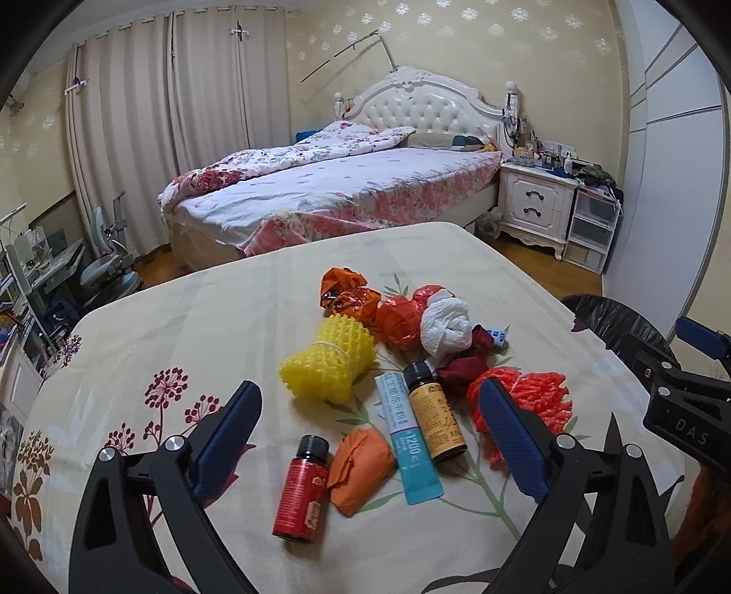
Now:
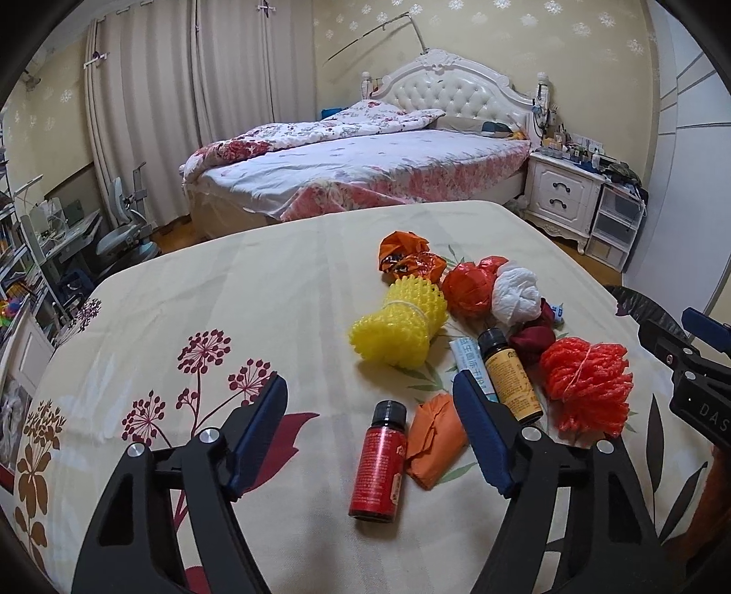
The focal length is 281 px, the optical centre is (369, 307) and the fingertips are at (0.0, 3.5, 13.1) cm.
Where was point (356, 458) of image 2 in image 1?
[282, 486]
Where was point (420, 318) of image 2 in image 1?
[339, 358]
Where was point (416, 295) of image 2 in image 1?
[338, 335]
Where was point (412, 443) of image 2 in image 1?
[332, 474]
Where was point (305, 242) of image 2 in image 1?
[259, 279]
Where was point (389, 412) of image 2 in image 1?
[311, 446]
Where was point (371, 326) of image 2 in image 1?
[291, 367]
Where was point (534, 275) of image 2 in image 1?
[464, 304]
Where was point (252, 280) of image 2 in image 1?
[209, 319]
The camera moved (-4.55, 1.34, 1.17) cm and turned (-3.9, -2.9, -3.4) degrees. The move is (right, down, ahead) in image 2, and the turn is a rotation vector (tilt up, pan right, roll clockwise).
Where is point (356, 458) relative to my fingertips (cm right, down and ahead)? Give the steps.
Same point in image 1: (282, 486)
Lens distortion: too large to triangulate
Depth ≈ 15.0 cm
Right of the camera ≈ -0.8 cm
Down from the camera ≈ 9.0 cm
From the fingertips = (right, down, depth) − fingertips = (-0.8, 9.0, 15.0) − (0.0, 3.5, 13.1) = (-0.8, 5.5, 1.9) cm
Is that point where the fingertips would close? no
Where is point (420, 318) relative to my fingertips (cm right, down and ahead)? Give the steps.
Same point in image 1: (339, 358)
Lens distortion: small
Without the rotation = (339, 358) rotated by (3.9, 2.9, 3.4) degrees = (351, 337)
Shift in x = 351 − 420 = -69 px
Pixels from centre = 351 − 369 = -18 px
Depth = (focal length × move right − pixels from centre × move ahead) ÷ shift = (281 × (-4.55) − (-18) × 1.17) ÷ (-69) = (-1278.55 − (-21.06)) ÷ (-69) = -1257.49 ÷ (-69) = 18.2 cm
Right of the camera = (x − centre x) × depth ÷ focal length = (420 − 369) × 18.2 ÷ 281 = 3.3 cm
Down from the camera = (y − centre y) × depth ÷ focal length = (318 − 307) × 18.2 ÷ 281 = 0.7 cm
From the fingertips = (right, down, depth) − fingertips = (3.3, 0.7, 18.2) − (0.0, 3.5, 13.1) = (3.3, -2.8, 5.1) cm
Is that point where the fingertips would close? no
